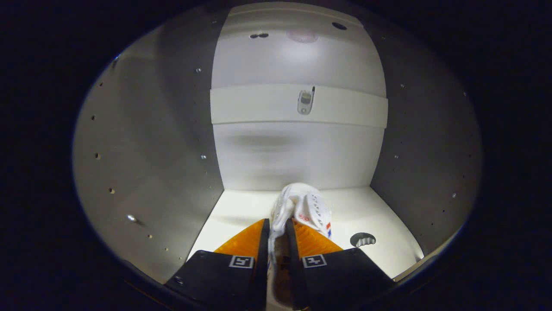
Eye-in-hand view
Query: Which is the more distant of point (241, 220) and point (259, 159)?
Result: Point (259, 159)
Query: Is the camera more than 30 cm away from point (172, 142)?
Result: No
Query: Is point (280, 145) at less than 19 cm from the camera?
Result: No
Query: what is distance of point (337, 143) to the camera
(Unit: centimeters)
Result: 24.7 cm
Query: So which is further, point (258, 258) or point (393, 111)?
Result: Point (393, 111)
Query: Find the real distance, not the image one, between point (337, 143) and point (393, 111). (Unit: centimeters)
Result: 14.7 cm
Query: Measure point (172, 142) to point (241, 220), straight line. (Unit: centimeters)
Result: 16.5 cm
